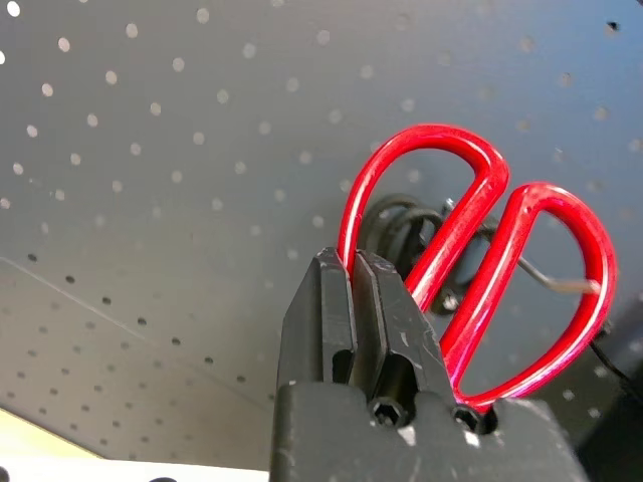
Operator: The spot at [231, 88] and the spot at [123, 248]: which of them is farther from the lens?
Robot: The spot at [123, 248]
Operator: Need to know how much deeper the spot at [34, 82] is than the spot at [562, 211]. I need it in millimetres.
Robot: 74 mm
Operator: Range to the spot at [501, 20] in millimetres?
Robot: 159 mm
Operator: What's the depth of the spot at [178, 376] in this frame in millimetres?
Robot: 251 mm
